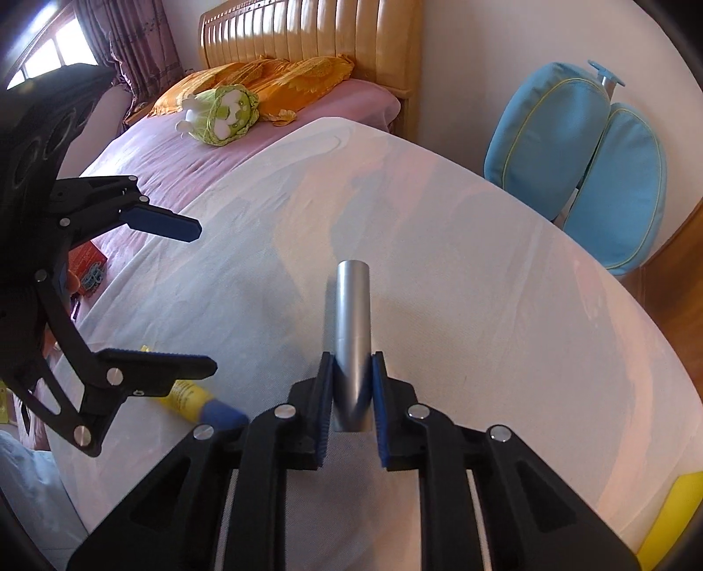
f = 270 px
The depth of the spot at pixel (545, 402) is 11.4 centimetres.
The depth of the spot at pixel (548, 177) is 40.3 centimetres.
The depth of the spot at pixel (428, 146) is 97.2 centimetres.
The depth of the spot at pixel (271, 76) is 78.7 centimetres.
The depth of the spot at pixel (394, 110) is 73.9 centimetres.
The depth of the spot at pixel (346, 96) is 69.0 centimetres.
